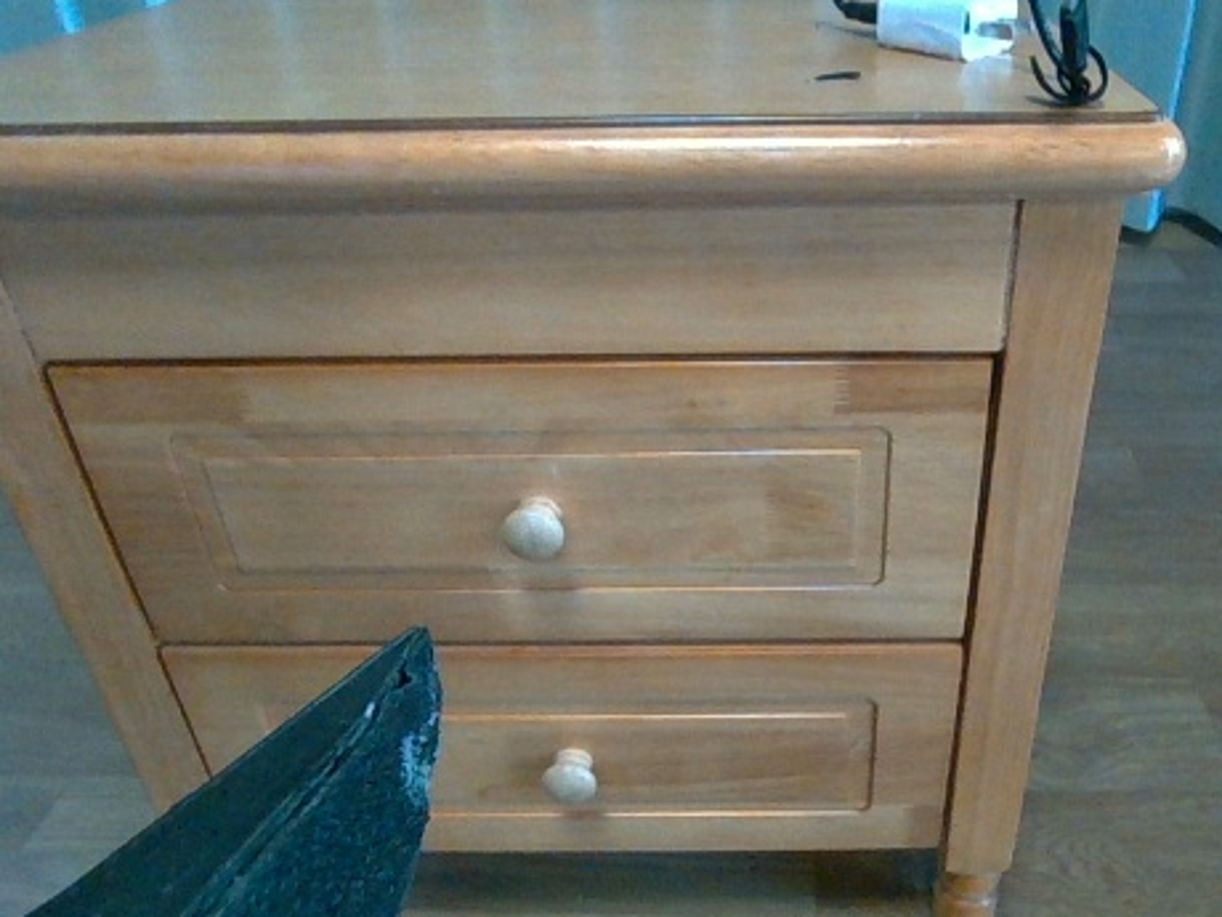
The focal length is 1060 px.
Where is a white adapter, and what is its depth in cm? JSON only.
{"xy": [939, 19], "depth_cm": 43.5}
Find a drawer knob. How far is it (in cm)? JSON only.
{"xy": [532, 530], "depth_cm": 43.2}
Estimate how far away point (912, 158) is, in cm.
35.7
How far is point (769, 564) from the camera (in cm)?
46.4
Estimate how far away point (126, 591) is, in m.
0.47
